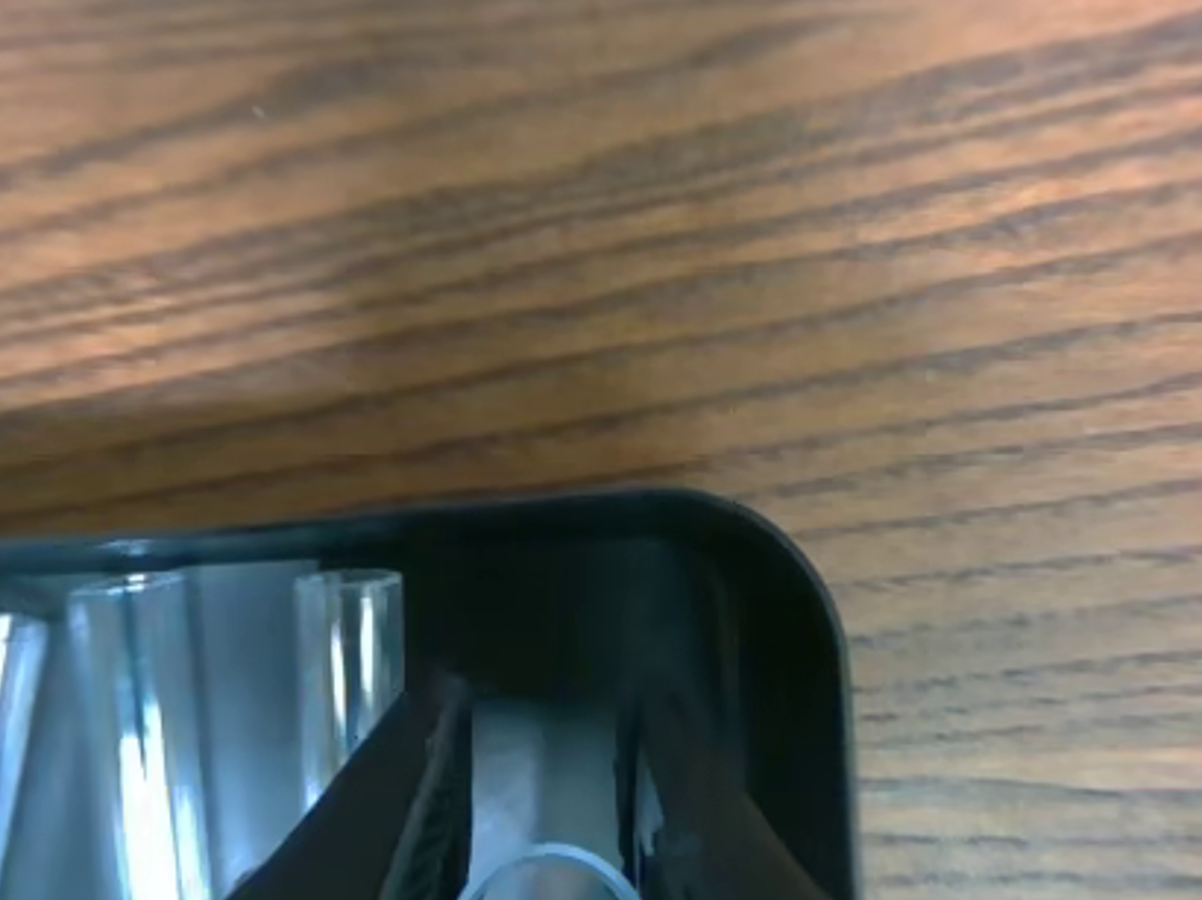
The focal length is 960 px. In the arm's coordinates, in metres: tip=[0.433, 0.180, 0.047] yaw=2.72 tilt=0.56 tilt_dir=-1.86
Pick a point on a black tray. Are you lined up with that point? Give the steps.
Black tray: at (567, 581)
Where the gripper would land: (573, 639)
Gap right in the picture ≈ -0.001 m
Gap up in the picture ≈ 0.009 m
Picture right, in the arm's axes = (cos(yaw), sin(yaw)) = (cos(2.72), sin(2.72)) = (-0.912, 0.409)
Picture up, in the arm's axes = (-sin(yaw), cos(yaw)) = (-0.409, -0.912)
Move = gap right · picture right + gap up · picture up = -0.001 · (-0.912, 0.409) + 0.009 · (-0.409, -0.912) = (-0.003, -0.009) m
Target = tip + move = (0.433, 0.180) + (-0.003, -0.009) = (0.430, 0.171) m
Distance to move = √((-0.003)² + (-0.009)²) = 0.009 m
Lined up (within 0.02 m)? 0.009 < 0.02, so yes
